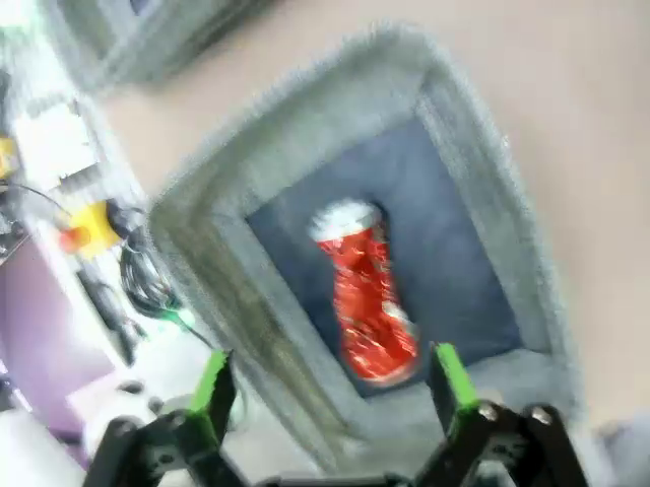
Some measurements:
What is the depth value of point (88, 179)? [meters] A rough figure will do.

0.50

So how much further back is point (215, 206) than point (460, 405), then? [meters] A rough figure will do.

0.19

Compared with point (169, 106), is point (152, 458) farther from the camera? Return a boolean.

false

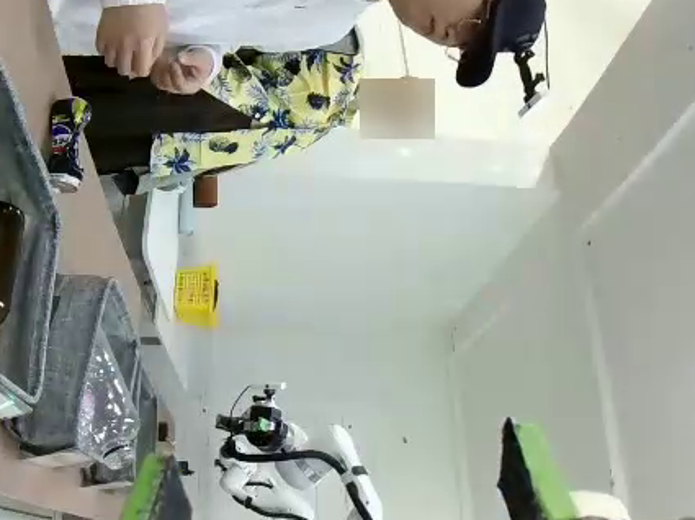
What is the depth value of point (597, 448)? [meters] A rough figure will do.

2.44

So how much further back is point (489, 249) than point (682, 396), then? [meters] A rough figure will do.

1.41

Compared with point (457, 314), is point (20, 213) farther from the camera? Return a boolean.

false

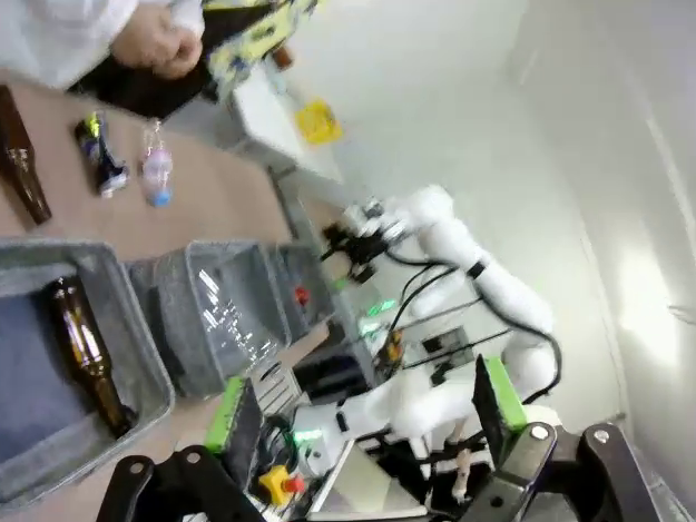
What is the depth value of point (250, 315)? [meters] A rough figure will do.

0.78

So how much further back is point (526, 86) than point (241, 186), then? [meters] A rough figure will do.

1.77

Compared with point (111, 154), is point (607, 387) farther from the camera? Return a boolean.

true

